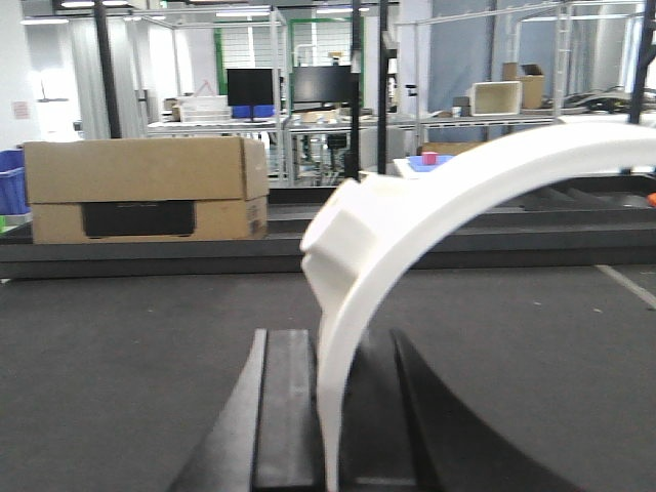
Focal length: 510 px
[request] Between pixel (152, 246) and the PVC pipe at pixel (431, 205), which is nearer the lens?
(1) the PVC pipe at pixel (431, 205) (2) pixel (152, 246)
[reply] 1
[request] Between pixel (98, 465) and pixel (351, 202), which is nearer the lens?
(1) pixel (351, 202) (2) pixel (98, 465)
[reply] 1
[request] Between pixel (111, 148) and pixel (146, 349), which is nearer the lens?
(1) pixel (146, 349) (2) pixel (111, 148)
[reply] 1
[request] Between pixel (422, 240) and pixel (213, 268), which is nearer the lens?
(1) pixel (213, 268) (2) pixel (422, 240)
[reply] 2
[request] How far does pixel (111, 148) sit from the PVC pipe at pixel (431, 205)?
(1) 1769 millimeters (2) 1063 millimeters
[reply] 2
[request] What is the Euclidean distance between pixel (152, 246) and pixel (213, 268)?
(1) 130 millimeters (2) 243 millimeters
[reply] 1
